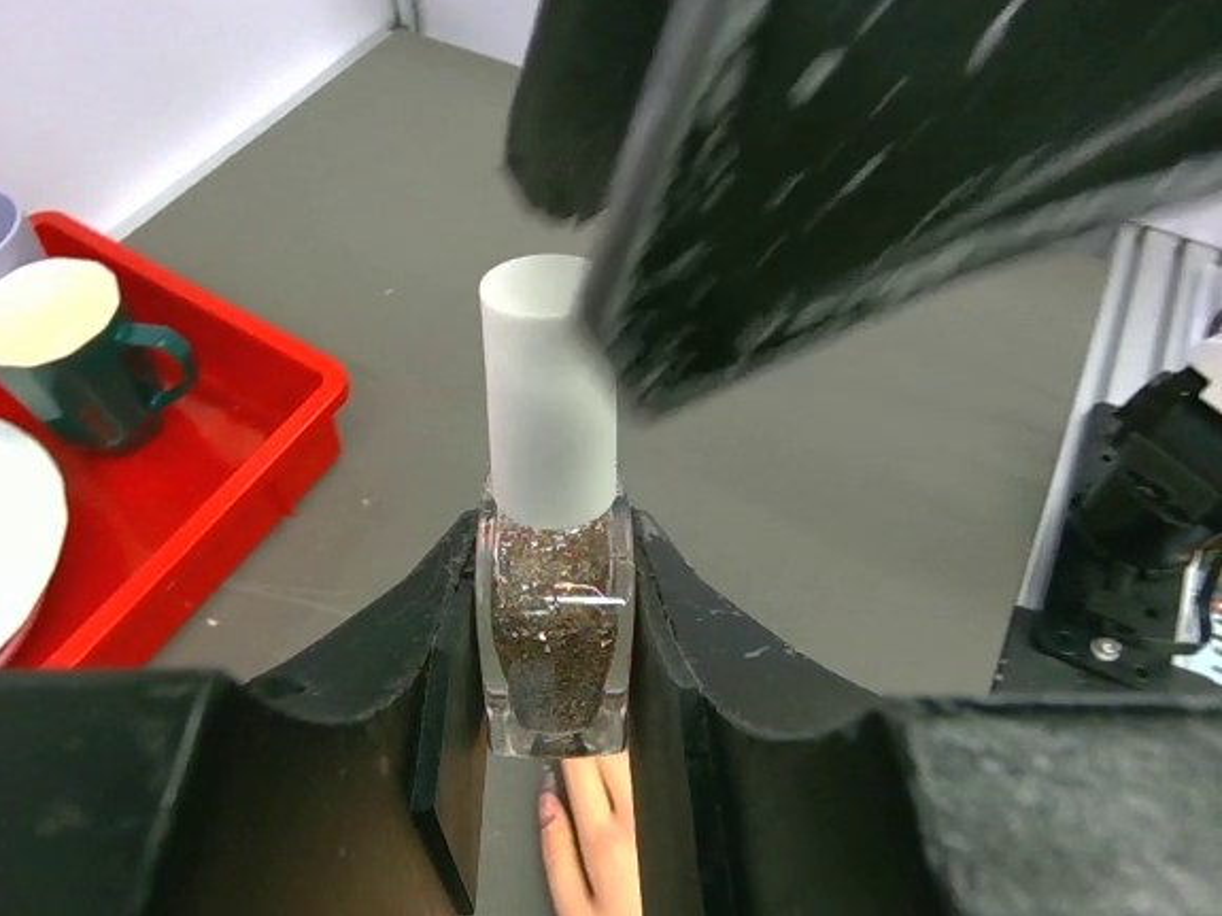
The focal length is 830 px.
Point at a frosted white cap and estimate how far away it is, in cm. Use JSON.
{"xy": [549, 385], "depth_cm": 9.3}
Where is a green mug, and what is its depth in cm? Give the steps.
Location: (54, 332)
Edge pixels: (26, 407), (122, 302)
Apparent span = √((122 - 26)² + (407 - 302)²) = 142 px
Real span ≈ 8.5 cm
Distance = focal length · real span / apparent span = 830 · 8.5 / 142 = 49.7 cm
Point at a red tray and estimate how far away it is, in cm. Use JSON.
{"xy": [128, 528], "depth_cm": 51.8}
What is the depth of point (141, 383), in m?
0.510
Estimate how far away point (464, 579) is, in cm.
11.1
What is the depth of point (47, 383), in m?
0.464
